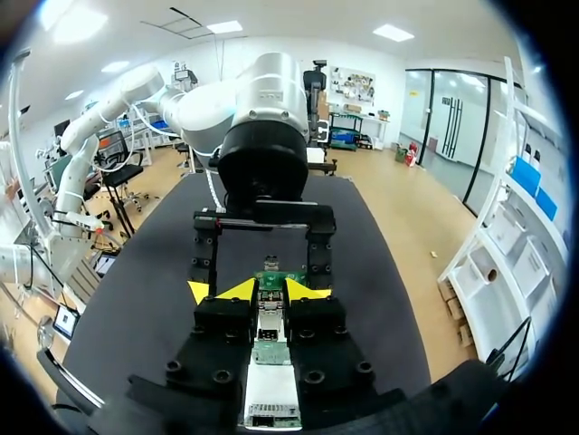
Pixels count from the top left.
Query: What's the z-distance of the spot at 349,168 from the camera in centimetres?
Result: 274.8 cm
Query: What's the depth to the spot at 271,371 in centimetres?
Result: 19.7 cm
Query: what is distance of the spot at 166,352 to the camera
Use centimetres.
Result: 20.5 cm
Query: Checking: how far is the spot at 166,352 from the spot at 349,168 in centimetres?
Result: 298.4 cm
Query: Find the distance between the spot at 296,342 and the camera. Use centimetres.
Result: 6.3 cm
